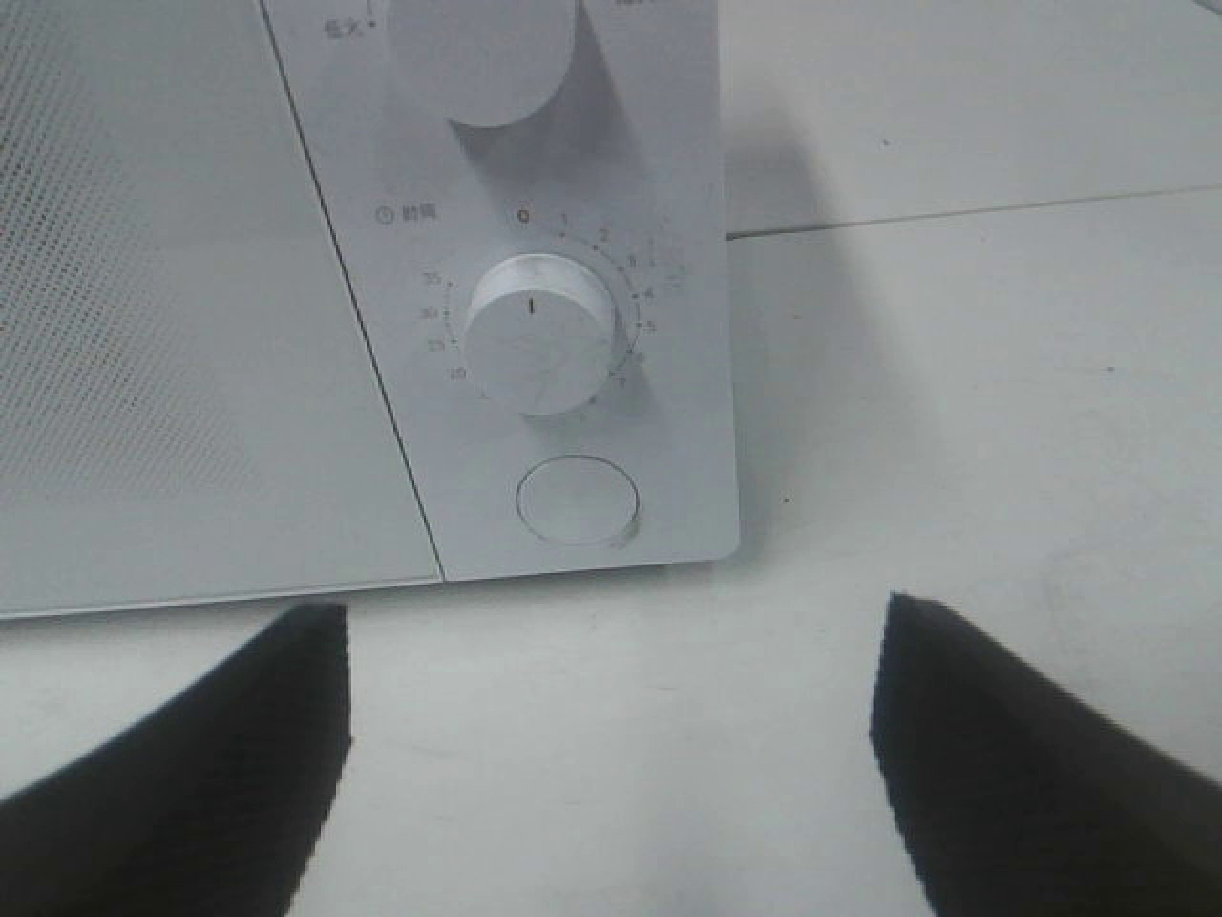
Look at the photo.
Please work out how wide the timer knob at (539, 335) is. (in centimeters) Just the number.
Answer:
3.7
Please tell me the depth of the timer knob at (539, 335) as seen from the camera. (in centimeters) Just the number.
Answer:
22.3
